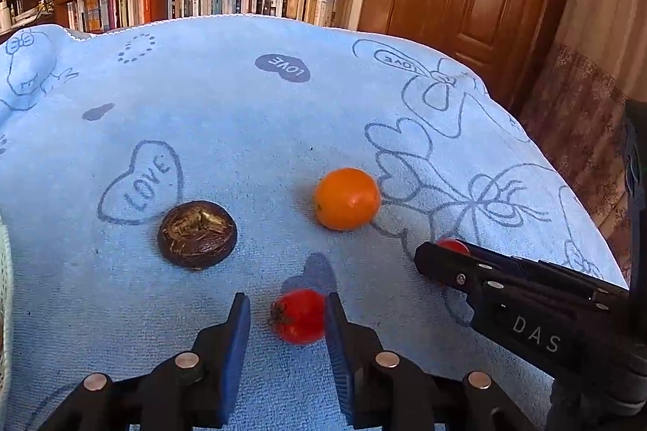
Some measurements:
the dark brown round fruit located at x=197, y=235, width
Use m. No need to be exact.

~0.04 m.

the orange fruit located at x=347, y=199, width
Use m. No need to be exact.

~0.04 m.

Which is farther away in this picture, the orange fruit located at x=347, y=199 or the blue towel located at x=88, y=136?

The blue towel.

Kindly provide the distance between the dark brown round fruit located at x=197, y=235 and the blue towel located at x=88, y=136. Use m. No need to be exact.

~0.16 m.

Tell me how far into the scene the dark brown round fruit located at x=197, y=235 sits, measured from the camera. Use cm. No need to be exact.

~15 cm.

